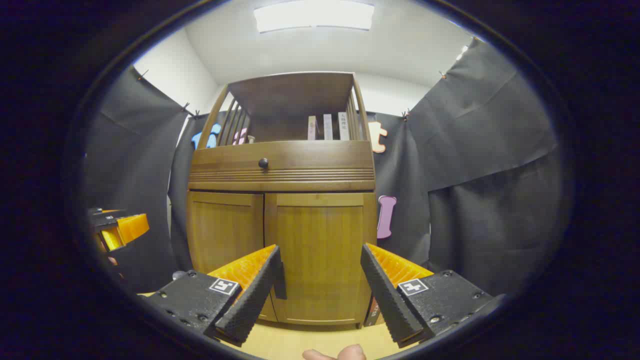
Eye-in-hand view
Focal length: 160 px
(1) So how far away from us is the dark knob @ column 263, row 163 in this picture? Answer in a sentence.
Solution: The dark knob @ column 263, row 163 is at a depth of 0.405 meters.
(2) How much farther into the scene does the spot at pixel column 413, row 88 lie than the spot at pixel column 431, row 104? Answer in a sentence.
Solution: Compared with the spot at pixel column 431, row 104, the spot at pixel column 413, row 88 is farther from the lens by 0.803 meters.
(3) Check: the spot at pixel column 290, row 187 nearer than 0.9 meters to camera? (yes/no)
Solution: Yes.
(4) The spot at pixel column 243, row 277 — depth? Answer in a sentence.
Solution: The spot at pixel column 243, row 277 sits 0.083 meters from the camera.
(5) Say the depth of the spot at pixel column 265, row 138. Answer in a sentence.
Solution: The camera sees the spot at pixel column 265, row 138 at a depth of 0.896 meters.
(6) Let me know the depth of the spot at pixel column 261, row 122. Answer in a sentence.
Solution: In this image, the depth of the spot at pixel column 261, row 122 is roughly 0.926 meters.
